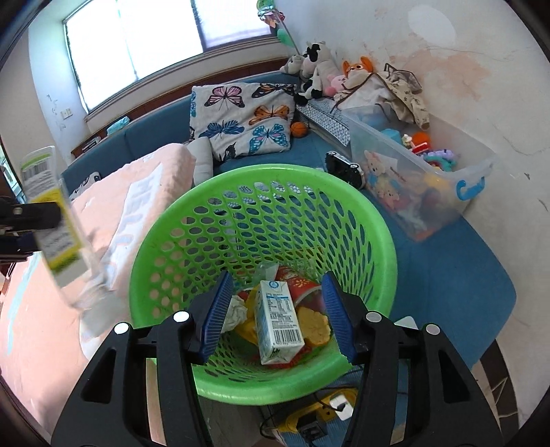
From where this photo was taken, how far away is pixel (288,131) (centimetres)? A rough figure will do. 103cm
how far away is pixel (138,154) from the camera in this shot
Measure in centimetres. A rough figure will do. 109cm
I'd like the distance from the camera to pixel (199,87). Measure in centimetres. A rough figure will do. 96cm
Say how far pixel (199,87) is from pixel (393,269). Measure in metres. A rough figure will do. 1.25m
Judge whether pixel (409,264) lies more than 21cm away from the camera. yes
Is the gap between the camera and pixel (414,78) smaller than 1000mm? yes
